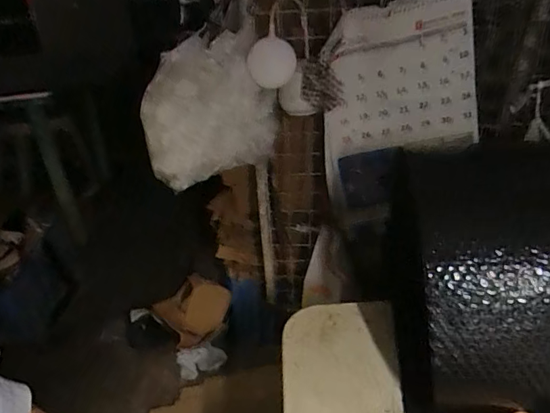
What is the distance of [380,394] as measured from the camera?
2.063 feet

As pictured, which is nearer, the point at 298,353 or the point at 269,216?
the point at 298,353

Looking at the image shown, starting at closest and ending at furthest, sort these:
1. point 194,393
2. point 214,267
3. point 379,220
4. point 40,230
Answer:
point 379,220 < point 194,393 < point 40,230 < point 214,267

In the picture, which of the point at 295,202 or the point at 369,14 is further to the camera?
the point at 295,202

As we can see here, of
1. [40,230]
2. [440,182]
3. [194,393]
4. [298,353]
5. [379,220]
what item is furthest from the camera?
[40,230]

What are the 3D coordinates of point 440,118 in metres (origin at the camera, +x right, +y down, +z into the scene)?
(0.333, -0.176, 0.897)

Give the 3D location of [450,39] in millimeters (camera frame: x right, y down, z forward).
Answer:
(324, -309, 826)

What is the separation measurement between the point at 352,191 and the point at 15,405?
867mm

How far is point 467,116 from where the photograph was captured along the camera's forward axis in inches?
35.47

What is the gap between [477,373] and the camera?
0.493 metres

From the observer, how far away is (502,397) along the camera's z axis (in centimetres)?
51.2

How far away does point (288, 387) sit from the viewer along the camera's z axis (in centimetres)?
65.8

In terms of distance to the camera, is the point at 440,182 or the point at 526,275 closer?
the point at 526,275

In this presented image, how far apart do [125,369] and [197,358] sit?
27.2 cm

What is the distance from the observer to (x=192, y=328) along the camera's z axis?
4.795 feet

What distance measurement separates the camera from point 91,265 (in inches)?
75.73

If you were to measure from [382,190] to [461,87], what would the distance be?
0.884 feet

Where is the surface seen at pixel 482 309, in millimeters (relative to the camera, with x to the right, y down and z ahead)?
(224, 111, 484)

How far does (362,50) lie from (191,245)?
1.671 m

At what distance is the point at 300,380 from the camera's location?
0.667 m

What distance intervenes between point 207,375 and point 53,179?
120.3 centimetres

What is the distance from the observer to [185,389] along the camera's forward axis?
1.297 meters

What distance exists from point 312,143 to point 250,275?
0.487 metres
